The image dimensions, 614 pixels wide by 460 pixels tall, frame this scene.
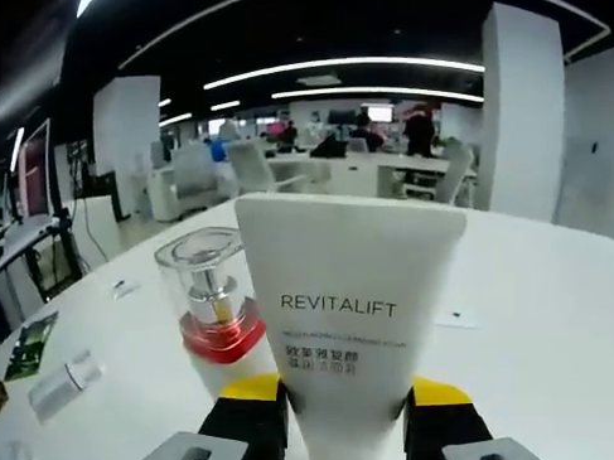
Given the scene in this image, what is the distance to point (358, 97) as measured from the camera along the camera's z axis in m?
4.75

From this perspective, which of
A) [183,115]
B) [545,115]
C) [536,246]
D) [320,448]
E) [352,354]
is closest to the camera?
[352,354]

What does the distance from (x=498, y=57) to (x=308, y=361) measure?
112.63 inches

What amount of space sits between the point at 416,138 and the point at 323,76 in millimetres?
2511

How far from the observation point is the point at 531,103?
1.58m

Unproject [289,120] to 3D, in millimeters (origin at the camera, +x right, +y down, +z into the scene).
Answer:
(-422, -2319, 5309)

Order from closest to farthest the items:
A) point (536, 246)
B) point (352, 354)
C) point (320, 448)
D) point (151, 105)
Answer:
point (352, 354) < point (320, 448) < point (536, 246) < point (151, 105)

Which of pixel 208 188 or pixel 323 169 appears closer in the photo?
pixel 323 169

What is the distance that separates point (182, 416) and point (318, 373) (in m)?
0.20

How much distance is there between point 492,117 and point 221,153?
2.77m

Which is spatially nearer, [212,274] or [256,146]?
[212,274]

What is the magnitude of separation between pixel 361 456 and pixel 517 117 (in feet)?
8.88

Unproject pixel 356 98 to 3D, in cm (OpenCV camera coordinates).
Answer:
(88.9, -262.4, 478.0)

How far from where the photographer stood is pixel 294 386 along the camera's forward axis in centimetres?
8.0

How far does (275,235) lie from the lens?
2.50 inches

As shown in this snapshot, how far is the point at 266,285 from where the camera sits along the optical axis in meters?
0.07

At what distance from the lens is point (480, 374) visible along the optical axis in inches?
7.52

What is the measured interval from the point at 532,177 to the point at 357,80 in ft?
12.87

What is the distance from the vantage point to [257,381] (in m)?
0.09

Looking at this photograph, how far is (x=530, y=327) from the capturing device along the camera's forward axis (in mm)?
234

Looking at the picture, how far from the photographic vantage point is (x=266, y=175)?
1775mm

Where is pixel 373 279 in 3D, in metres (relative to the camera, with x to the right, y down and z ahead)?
(0.016, 0.012, 0.061)

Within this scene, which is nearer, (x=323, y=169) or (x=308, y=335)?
(x=308, y=335)
